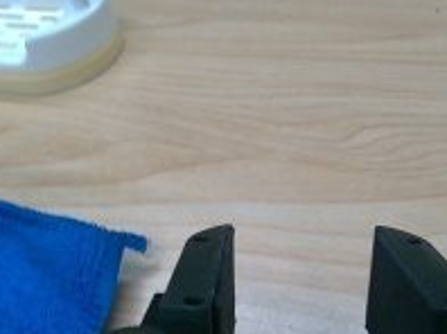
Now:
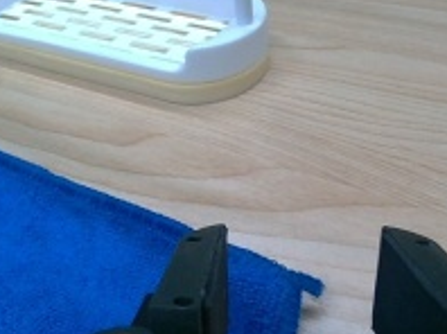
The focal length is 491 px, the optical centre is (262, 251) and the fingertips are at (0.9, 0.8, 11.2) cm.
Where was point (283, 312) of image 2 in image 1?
[104, 270]
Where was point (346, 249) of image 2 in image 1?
[182, 207]
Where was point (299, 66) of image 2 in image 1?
[151, 44]
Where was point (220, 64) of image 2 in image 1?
[62, 50]
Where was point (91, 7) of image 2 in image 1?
out of view
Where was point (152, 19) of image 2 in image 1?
[5, 17]
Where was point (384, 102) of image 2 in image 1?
[230, 66]
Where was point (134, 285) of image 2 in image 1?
out of view
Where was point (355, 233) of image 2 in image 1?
[192, 191]
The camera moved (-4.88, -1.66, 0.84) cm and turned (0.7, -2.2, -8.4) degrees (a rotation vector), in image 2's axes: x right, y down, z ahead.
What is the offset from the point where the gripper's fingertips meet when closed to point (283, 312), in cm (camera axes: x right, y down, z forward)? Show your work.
In image 1: (104, 270)
Lens distortion: small
Corrected for the turn = (104, 270) rotated by (-0.7, 2.2, 8.4) degrees = (123, 254)
Shift in x = 123 - 283 = -160 px
Pixels from centre = 123 - 262 = -139 px
Depth = (focal length * move right - pixels from centre * move ahead) / shift = (491 * (-4.88) - (-139) * 0.84) / (-160) = (-2396.08 - (-116.76)) / (-160) = -2279.32 / (-160) = 14.2 cm
Right of the camera = (x - centre x) * depth / focal length = (283 - 262) * 14.2 / 491 = 0.6 cm
Down from the camera = (y - centre y) * depth / focal length = (312 - 251) * 14.2 / 491 = 1.8 cm
Offset = (right, down, depth) - fingertips = (0.6, 1.8, 14.2) - (0.9, 0.8, 11.2) = (-0.3, 1.0, 3.0) cm
Between the fingers? no
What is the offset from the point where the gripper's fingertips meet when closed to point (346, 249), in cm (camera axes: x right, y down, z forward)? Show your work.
In image 1: (182, 207)
Lens distortion: small
Corrected for the turn = (182, 207) rotated by (-0.7, 2.2, 8.4) degrees = (208, 203)
Shift in x = 208 - 346 = -138 px
Pixels from centre = 208 - 262 = -54 px
Depth = (focal length * move right - pixels from centre * move ahead) / shift = (491 * (-4.88) - (-54) * 0.84) / (-138) = (-2396.08 - (-45.36)) / (-138) = -2350.72 / (-138) = 17.0 cm
Right of the camera = (x - centre x) * depth / focal length = (346 - 262) * 17.0 / 491 = 2.9 cm
Down from the camera = (y - centre y) * depth / focal length = (249 - 251) * 17.0 / 491 = -0.1 cm
Offset = (right, down, depth) - fingertips = (2.9, -0.1, 17.0) - (0.9, 0.8, 11.2) = (2.0, -0.9, 5.8) cm
Between the fingers? no
